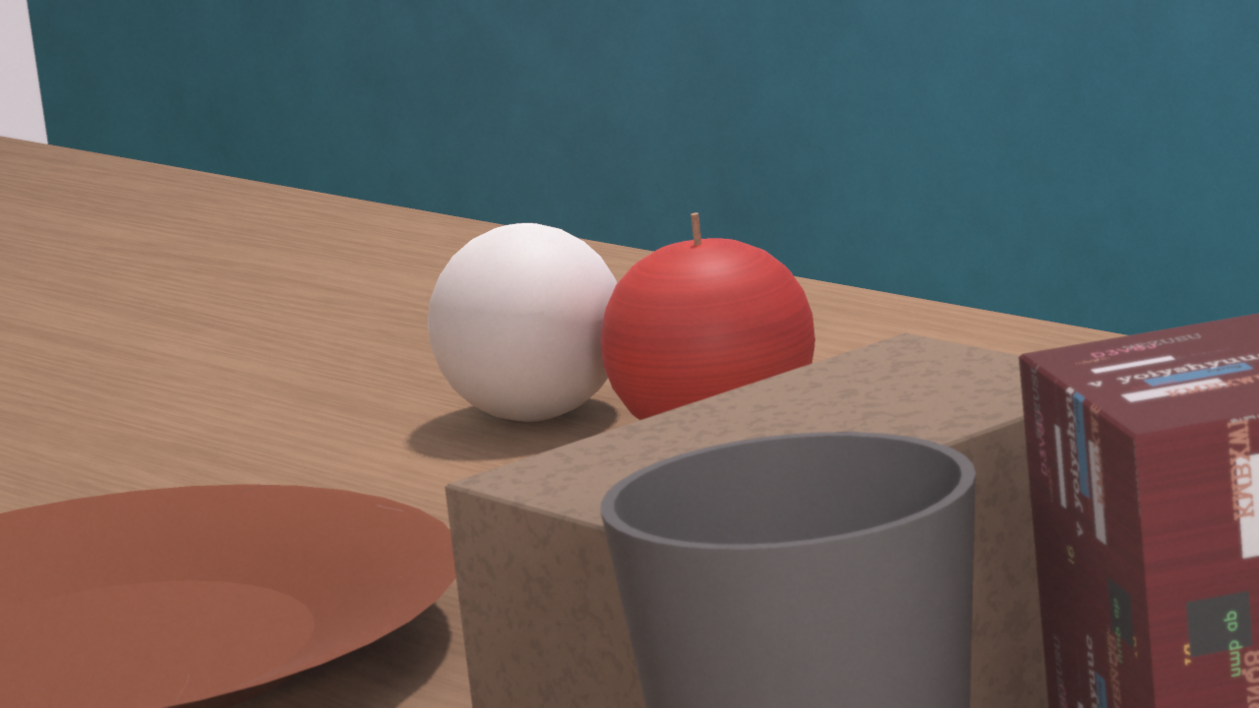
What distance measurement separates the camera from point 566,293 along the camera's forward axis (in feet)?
4.436

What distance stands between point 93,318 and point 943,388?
602 millimetres

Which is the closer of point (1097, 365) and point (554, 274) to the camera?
point (1097, 365)

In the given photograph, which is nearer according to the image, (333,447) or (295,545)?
(295,545)

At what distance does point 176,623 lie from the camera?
3.947 ft

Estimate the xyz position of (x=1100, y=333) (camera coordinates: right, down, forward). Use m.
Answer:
(0.163, -0.007, 1.415)

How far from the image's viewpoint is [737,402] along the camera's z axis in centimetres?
107.4

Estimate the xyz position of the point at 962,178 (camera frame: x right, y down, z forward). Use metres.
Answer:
(0.156, -0.082, 1.911)

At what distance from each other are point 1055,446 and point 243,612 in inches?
14.89

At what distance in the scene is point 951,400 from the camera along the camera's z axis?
1.055 metres

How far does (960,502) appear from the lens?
2.880 ft

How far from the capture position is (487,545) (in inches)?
40.29

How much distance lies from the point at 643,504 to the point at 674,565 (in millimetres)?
51

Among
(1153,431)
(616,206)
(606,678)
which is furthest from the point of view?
(616,206)

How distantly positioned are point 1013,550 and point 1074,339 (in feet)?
1.250

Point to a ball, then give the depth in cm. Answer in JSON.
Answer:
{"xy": [521, 322], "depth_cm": 134.8}

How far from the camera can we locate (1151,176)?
5.960 feet

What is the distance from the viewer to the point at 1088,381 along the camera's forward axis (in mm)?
884
